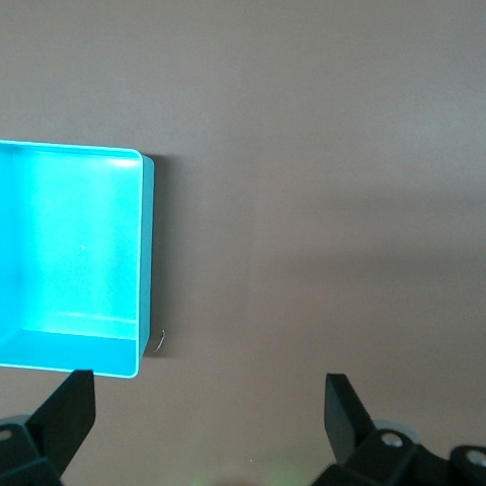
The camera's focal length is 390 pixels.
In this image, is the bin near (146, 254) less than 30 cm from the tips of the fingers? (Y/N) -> N
